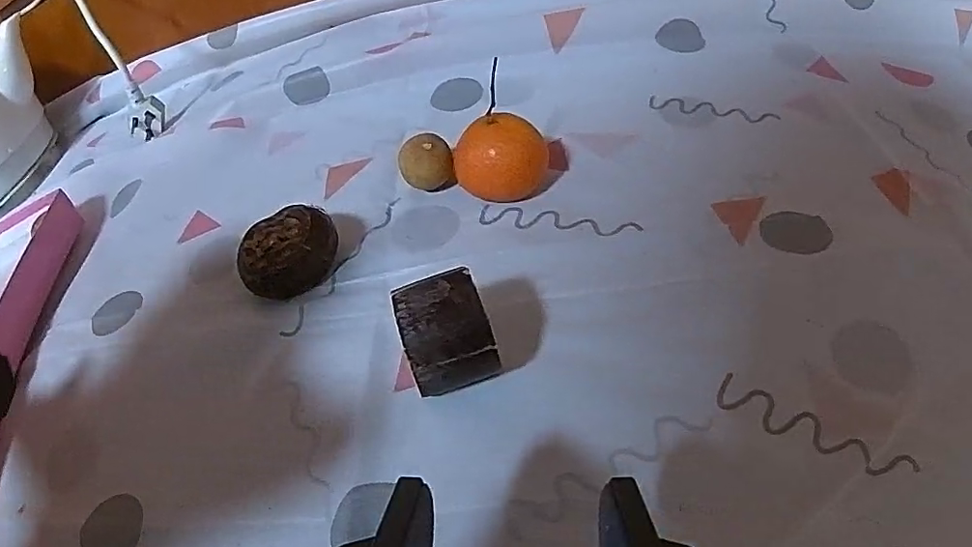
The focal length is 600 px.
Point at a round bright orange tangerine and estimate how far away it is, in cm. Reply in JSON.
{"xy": [503, 155], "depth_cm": 23.9}
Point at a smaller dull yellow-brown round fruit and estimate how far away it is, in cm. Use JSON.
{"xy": [422, 158], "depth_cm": 25.8}
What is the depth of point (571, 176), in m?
0.262
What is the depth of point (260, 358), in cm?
21.3
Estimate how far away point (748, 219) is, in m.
0.228
